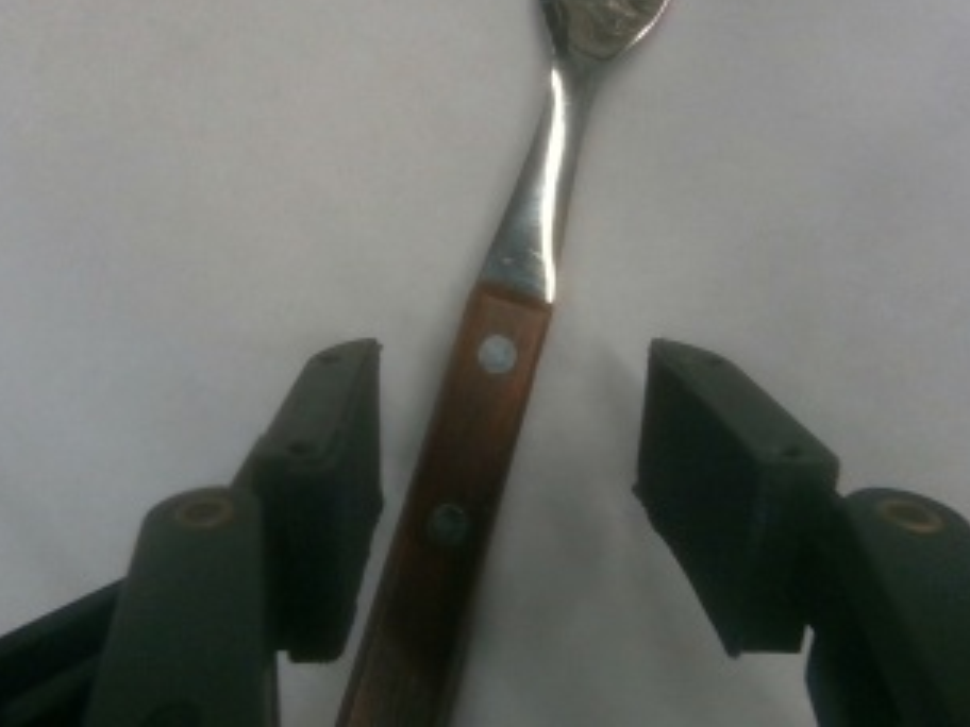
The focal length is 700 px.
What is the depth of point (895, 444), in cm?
11.5
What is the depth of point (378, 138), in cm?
12.1
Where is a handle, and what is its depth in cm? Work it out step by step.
Pixel: (406, 677)
Endpoints: (407, 502), (489, 527)
Apparent size = √((489 - 407)² + (527 - 502)²) = 86 px
True size ≈ 1.4 cm
Depth = focal length · true size / apparent size = 700 · 1.4 / 86 = 11.4 cm
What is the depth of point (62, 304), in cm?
12.0
